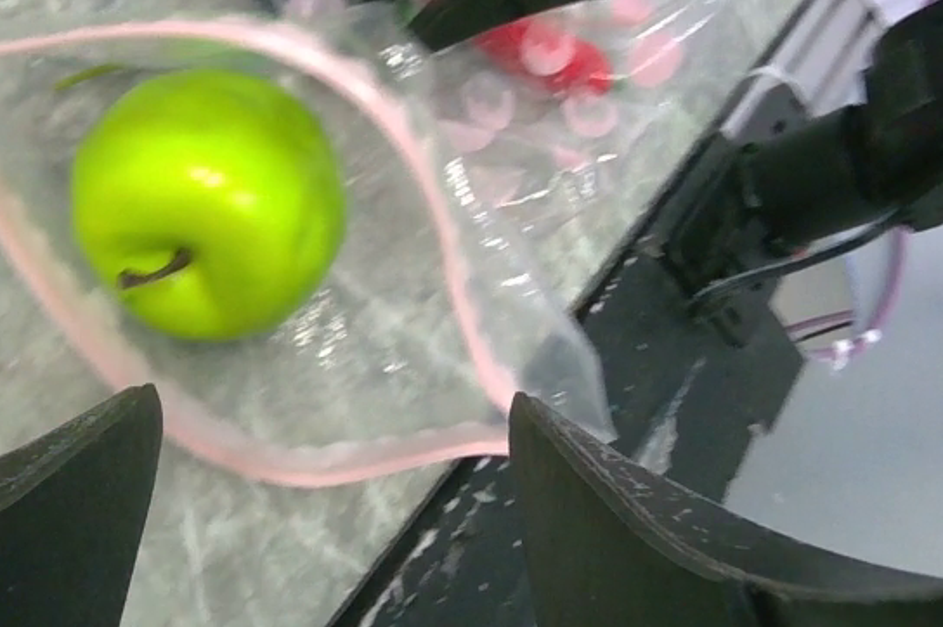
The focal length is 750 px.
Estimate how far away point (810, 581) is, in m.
0.060
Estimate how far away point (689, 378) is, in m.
0.367
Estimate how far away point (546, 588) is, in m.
0.116
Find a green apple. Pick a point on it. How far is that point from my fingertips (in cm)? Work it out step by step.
Where the fingertips would meet: pixel (334, 408), depth: about 14.9 cm
Green apple: pixel (207, 180), depth: about 19.0 cm
Ahead = object depth - fingertip depth = 19.0 - 14.9 = 4.1 cm
Right of the fingertips: about -3.4 cm
Down from the fingertips: about -5.3 cm
Straight-line distance = sqrt(ahead^2 + right^2 + down^2) = sqrt(4.1^2 + (-3.4)^2 + (-5.3)^2) = 7.5 cm
